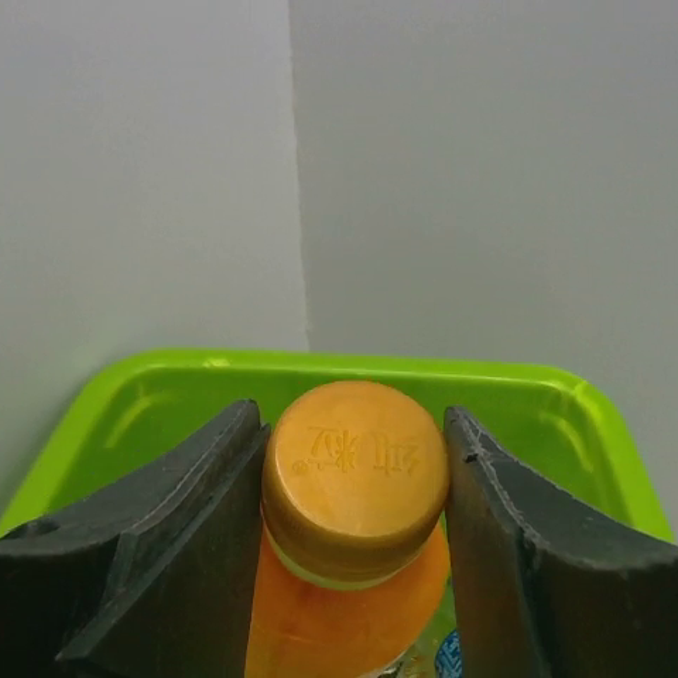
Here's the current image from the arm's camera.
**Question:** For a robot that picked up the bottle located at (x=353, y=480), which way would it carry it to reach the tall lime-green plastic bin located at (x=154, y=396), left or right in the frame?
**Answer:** Left.

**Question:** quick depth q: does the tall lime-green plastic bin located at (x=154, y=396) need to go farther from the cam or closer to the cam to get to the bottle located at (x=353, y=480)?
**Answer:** Closer.

